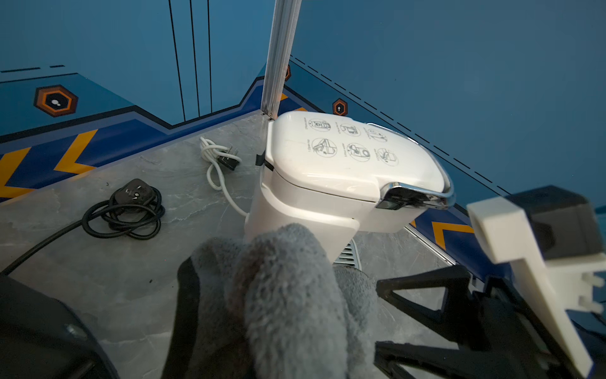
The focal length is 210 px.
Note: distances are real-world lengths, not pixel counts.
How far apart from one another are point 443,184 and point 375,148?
0.244ft

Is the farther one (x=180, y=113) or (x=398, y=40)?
(x=180, y=113)

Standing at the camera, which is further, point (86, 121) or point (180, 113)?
point (180, 113)

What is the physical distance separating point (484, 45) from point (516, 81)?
7.6 cm

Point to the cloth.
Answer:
(288, 295)

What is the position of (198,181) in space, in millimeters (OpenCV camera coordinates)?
(-195, -8, 422)

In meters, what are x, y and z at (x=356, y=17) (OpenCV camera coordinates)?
(0.127, -0.334, 0.448)

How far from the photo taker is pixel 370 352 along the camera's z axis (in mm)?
63

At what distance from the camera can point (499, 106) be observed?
1.214 ft

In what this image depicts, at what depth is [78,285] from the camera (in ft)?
0.89

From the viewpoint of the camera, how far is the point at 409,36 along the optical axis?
1.335ft

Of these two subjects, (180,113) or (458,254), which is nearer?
(180,113)

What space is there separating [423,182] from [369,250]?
0.857 feet

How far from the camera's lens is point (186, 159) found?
0.45 meters

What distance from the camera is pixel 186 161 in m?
0.45

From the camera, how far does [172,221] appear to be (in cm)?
35.7

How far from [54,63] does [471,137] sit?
68.7 centimetres

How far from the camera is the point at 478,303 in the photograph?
16.7cm
